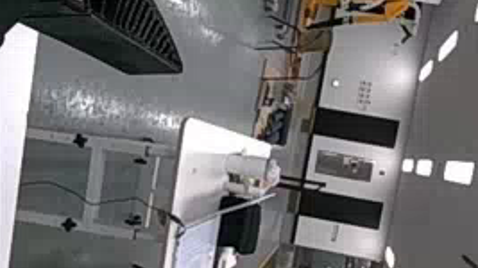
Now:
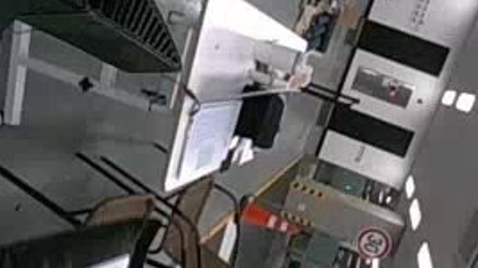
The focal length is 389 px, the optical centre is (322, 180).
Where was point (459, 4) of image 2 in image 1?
[398, 81]
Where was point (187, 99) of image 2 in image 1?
[172, 224]
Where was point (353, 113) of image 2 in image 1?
[321, 195]
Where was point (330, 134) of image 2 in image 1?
[302, 219]
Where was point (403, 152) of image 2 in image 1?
[377, 224]
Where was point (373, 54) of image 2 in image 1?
[329, 137]
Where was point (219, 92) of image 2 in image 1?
[199, 209]
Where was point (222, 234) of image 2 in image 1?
out of view
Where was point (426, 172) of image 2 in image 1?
[404, 241]
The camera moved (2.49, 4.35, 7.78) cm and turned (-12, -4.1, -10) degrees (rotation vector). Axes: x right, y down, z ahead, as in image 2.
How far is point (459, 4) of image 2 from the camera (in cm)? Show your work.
In image 1: (398, 81)
Lens distortion: small
Corrected for the turn = (398, 81) rotated by (12, 4.1, 10) degrees = (460, 5)
Parallax in x = 460 - 459 = 1 px, too small to triangulate
Depth: about 878.6 cm
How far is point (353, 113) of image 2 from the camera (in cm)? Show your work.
In image 1: (321, 195)
Lens distortion: small
Corrected for the turn = (321, 195) rotated by (12, 4.1, 10) degrees = (354, 115)
Parallax in y = 115 - 113 = 2 px, too small to triangulate
Depth: about 928.6 cm
